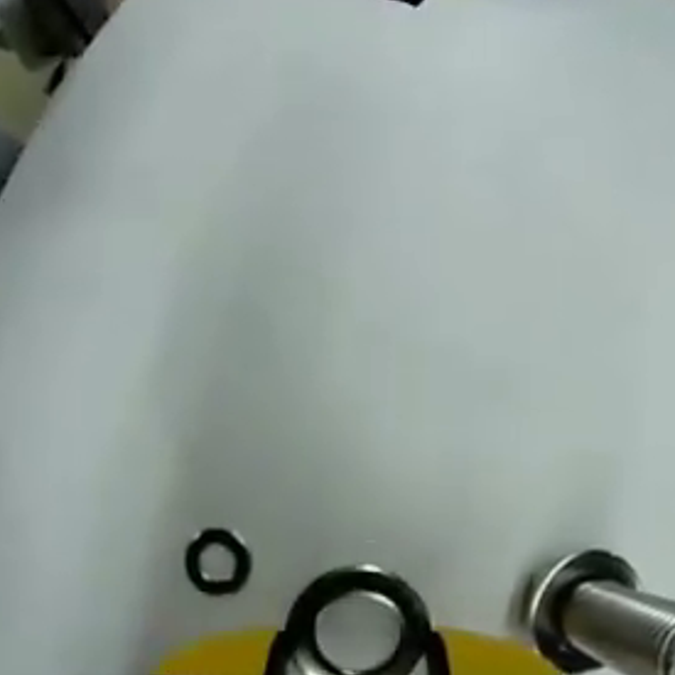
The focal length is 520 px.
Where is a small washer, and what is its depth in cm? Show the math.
Pixel: (214, 541)
Endpoints: (194, 539), (241, 586)
Size in the image = √((241 − 194)² + (586 − 539)²) = 66 px
True size ≈ 1.8 cm
Depth = focal length × true size ÷ size in the image = 520 × 1.8 ÷ 66 = 14.2 cm
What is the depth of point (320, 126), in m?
0.16
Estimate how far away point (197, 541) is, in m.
0.14
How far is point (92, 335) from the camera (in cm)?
15.0
